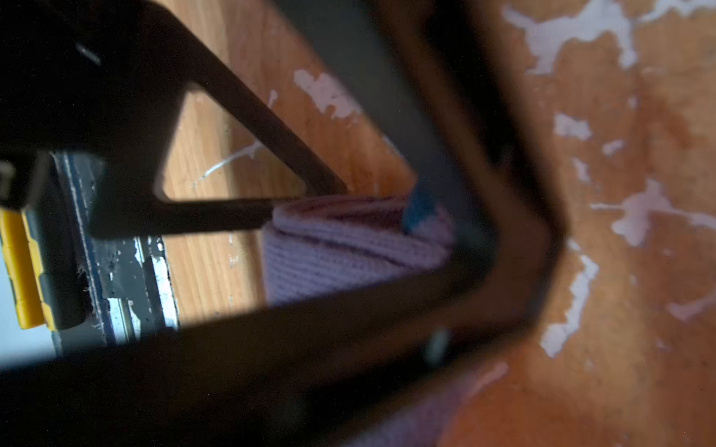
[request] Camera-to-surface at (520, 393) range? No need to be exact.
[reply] Depth: 94 millimeters.
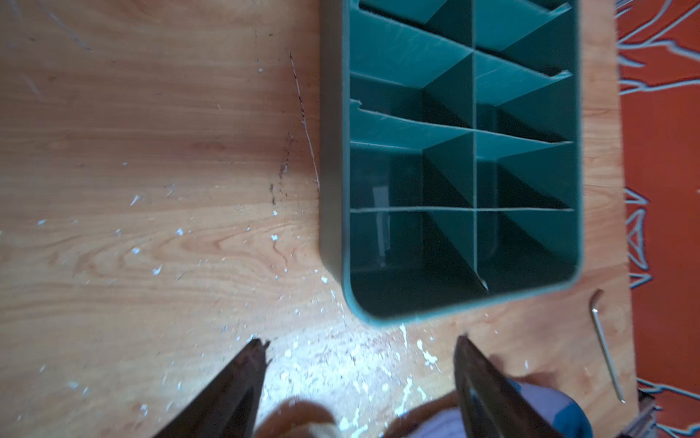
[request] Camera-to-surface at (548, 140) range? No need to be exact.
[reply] Depth: 246 millimeters.
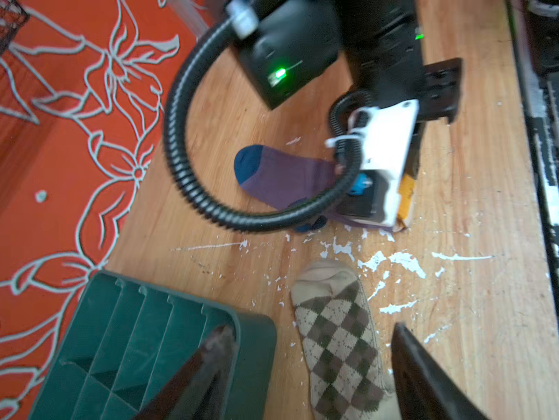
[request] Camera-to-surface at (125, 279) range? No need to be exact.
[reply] Depth: 352 millimeters.
